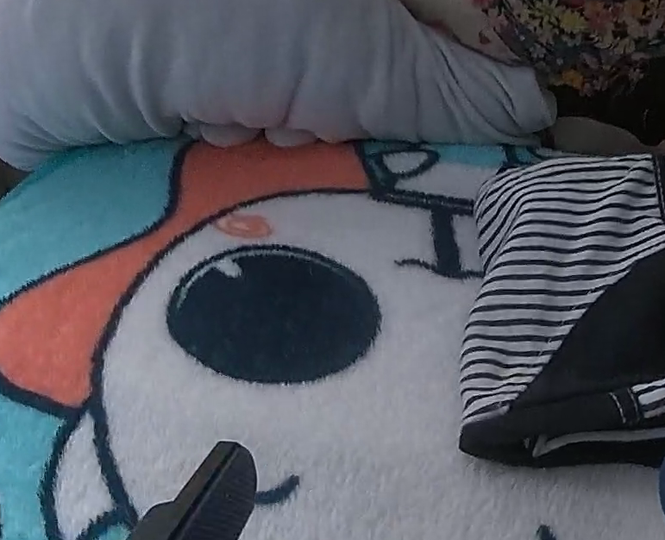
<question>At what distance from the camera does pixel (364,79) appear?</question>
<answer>Maybe 311 mm.</answer>
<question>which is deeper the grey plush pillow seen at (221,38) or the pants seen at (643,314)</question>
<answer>The grey plush pillow lies farther out.</answer>
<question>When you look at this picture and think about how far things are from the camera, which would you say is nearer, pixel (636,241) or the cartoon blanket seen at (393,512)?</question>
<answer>The cartoon blanket seen at (393,512) sits closer.</answer>
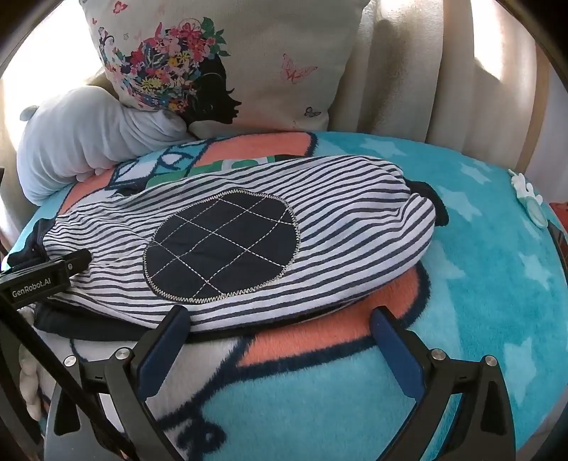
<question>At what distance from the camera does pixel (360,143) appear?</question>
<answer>Maybe 231 mm.</answer>
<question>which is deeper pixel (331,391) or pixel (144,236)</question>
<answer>Pixel (144,236) lies farther out.</answer>
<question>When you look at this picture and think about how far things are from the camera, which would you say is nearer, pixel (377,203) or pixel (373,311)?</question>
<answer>Pixel (373,311) sits closer.</answer>
